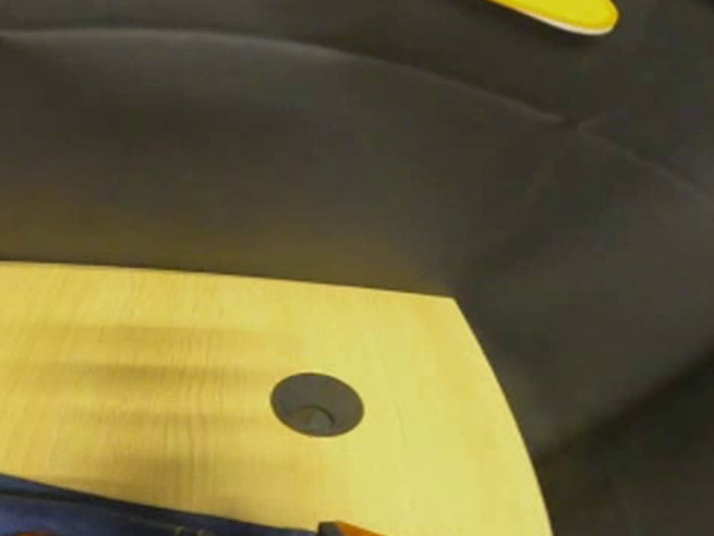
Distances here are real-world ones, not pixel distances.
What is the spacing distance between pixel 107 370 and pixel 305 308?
14.5cm

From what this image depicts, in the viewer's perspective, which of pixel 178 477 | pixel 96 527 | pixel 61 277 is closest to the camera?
pixel 96 527

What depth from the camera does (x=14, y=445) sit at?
17.7 cm

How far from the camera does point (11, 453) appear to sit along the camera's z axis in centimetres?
17.3

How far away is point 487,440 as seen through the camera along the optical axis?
297mm

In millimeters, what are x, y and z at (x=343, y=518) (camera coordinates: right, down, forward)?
(1, 140, 216)

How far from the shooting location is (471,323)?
40.1 centimetres

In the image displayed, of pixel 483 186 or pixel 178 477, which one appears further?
pixel 483 186

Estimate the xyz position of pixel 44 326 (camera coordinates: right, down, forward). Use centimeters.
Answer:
(-18.3, 3.5, 24.2)

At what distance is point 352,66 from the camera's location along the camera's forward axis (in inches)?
8.09

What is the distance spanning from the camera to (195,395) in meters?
0.246

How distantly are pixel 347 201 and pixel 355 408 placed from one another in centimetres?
13.8

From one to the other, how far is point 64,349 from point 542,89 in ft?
1.022

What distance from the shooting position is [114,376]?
23.5cm

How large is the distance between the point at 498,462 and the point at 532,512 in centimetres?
4.5

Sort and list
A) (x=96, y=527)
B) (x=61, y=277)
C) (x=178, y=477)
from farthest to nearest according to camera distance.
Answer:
(x=61, y=277) > (x=178, y=477) > (x=96, y=527)

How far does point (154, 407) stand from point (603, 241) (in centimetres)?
33.5

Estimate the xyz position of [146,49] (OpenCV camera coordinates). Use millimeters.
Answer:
(-78, -110, 175)

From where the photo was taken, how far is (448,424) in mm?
296

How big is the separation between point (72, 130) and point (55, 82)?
1.26 inches

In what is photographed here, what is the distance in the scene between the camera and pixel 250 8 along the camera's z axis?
0.170 m

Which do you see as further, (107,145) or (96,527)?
(107,145)
